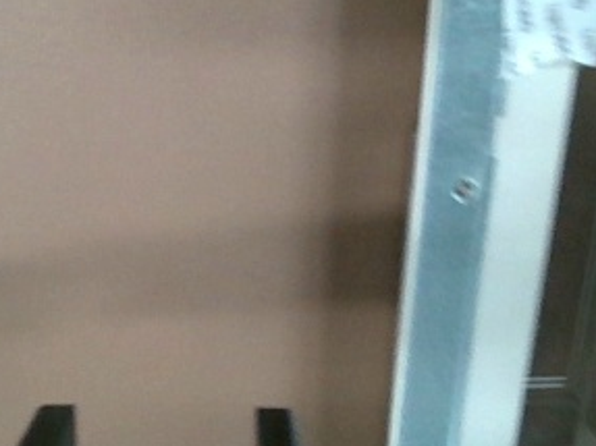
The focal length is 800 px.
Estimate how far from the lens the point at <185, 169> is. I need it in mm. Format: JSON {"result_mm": 252}
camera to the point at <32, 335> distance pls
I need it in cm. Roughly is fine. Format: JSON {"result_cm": 27}
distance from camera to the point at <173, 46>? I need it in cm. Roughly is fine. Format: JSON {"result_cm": 24}
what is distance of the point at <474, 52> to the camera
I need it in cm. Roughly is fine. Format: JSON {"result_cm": 22}
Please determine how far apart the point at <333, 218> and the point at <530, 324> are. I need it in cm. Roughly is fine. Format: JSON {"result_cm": 7}
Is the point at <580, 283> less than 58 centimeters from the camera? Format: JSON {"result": true}
